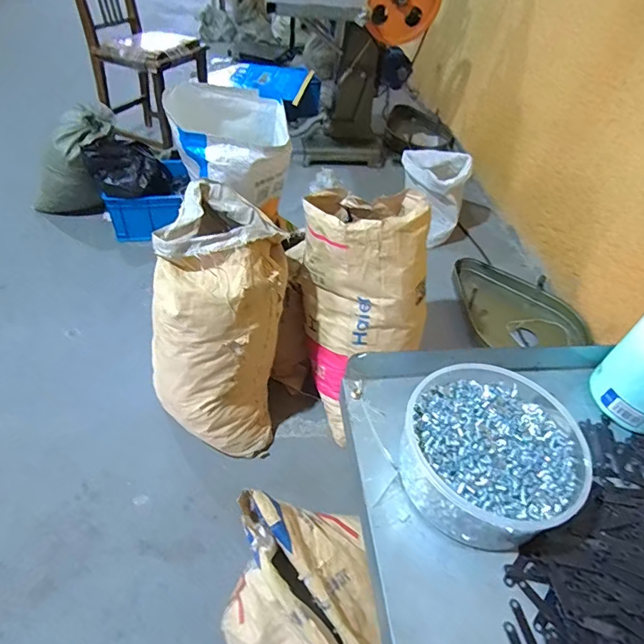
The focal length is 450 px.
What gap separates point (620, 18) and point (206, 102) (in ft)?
4.522

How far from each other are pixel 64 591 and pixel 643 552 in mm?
1145

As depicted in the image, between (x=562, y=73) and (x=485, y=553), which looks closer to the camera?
(x=485, y=553)

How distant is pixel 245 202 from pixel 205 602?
98.1cm

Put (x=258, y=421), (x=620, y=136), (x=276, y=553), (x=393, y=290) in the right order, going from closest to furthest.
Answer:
(x=276, y=553), (x=393, y=290), (x=258, y=421), (x=620, y=136)

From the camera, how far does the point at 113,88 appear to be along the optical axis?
238.2 cm

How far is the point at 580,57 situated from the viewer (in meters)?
1.682

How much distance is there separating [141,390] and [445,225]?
1408mm

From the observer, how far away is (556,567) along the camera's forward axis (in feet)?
1.197

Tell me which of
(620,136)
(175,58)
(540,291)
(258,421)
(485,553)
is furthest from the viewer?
(175,58)

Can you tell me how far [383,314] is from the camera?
1.181 meters

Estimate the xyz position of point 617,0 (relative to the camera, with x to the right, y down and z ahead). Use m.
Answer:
(0.979, -1.067, 1.505)

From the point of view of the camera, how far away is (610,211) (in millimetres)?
1568

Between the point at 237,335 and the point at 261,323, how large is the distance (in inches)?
2.77

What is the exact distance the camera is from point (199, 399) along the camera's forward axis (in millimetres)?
1125

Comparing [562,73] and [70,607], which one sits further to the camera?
[562,73]

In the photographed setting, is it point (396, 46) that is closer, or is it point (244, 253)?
point (244, 253)

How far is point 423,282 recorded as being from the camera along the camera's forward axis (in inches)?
47.48

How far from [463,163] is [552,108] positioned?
39.0 centimetres

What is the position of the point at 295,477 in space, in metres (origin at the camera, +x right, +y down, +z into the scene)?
(-0.073, 0.435, 1.270)

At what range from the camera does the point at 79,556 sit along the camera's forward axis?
1.073 meters

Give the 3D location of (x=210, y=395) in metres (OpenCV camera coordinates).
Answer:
(-0.277, 0.185, 1.134)

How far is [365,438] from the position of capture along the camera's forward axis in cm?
43.7
